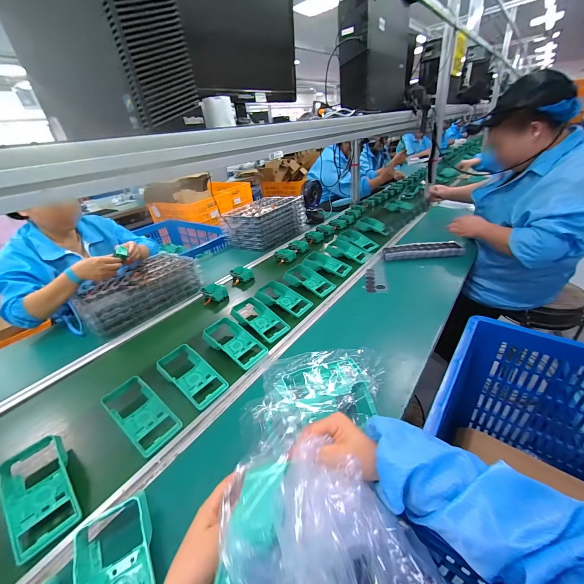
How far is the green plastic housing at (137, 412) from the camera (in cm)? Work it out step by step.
Opposite edges: (116, 388), (166, 444)
True size ~ 15.5 cm
Size in pixels = sqrt((166 - 116)**2 + (444 - 388)**2) = 75 px
Focal length ~ 270 px
Distance = focal length * true size / size in pixels = 270 * 15.5 / 75 = 55.8 cm
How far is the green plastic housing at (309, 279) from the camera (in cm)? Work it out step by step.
Opposite edges: (286, 271), (333, 290)
True size ~ 17.9 cm
Size in pixels = sqrt((333 - 286)**2 + (290 - 271)**2) = 51 px
Distance = focal length * true size / size in pixels = 270 * 17.9 / 51 = 94.8 cm
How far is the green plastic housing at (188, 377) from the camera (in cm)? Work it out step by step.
Opposite edges: (168, 353), (215, 399)
True size ~ 15.3 cm
Size in pixels = sqrt((215 - 168)**2 + (399 - 353)**2) = 66 px
Distance = focal length * true size / size in pixels = 270 * 15.3 / 66 = 62.6 cm
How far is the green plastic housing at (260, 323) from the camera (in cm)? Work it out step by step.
Opposite edges: (237, 304), (282, 337)
True size ~ 16.1 cm
Size in pixels = sqrt((282 - 237)**2 + (337 - 304)**2) = 56 px
Distance = focal length * true size / size in pixels = 270 * 16.1 / 56 = 77.6 cm
